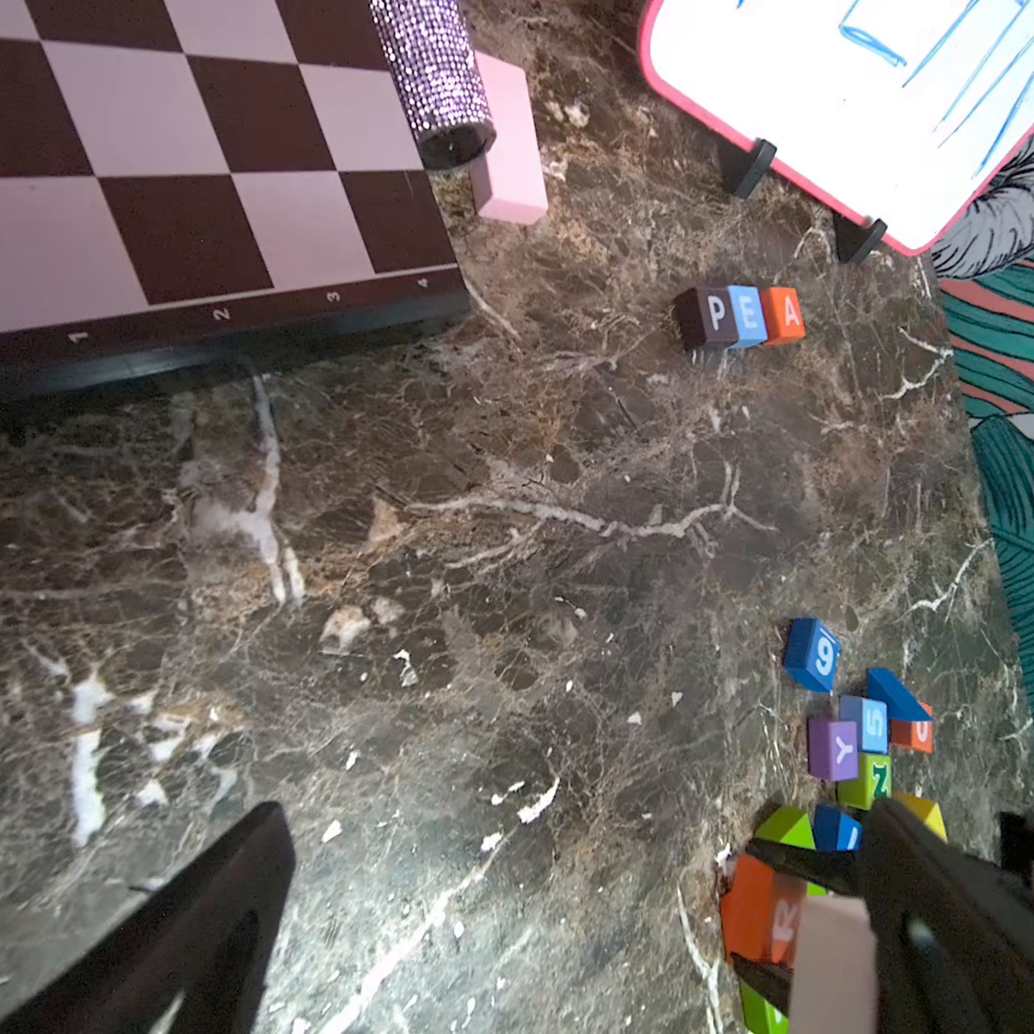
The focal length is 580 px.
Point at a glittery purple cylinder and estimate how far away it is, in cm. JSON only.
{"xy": [434, 70], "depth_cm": 20.5}
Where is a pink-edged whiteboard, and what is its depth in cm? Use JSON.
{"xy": [893, 95], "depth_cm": 35.8}
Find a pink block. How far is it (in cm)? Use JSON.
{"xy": [509, 188], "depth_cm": 24.2}
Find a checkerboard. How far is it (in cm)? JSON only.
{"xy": [118, 177], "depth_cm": 14.8}
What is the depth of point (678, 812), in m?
0.273
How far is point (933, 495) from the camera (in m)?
0.493
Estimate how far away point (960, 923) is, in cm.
7.3
